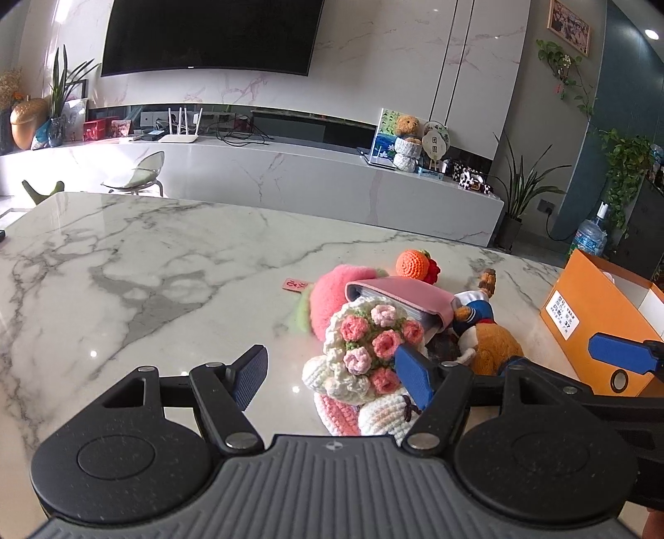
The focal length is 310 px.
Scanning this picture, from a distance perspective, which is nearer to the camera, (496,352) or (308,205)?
(496,352)

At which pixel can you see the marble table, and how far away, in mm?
(125,257), 320 mm

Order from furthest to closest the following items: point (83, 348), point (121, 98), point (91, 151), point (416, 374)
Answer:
point (121, 98)
point (91, 151)
point (83, 348)
point (416, 374)

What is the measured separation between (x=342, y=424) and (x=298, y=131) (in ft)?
5.507

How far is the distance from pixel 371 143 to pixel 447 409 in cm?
177.2

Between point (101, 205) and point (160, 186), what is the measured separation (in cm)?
99.9

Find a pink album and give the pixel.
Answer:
(403, 298)

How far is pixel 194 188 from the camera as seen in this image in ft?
4.661

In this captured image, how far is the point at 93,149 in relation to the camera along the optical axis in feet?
3.926

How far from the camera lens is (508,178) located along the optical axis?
1761mm

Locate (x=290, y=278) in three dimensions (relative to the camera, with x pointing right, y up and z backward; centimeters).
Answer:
(-4.9, -0.1, -35.3)

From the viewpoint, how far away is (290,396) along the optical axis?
0.223 metres

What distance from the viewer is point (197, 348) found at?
0.241 metres

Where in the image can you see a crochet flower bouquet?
(369, 344)

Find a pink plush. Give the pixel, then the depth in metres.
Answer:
(332, 290), 0.256 metres

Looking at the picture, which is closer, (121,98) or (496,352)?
(496,352)

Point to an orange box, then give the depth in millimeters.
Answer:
(598, 319), 274 millimeters

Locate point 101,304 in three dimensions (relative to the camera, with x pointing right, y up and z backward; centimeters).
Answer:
(-23.3, -2.8, -24.8)

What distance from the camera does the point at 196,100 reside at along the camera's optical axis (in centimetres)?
139.5

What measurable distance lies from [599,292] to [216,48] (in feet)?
5.617

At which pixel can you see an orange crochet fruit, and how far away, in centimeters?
(413, 262), 37.6 centimeters

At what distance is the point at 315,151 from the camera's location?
150.1 cm

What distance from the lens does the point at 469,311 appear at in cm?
25.9
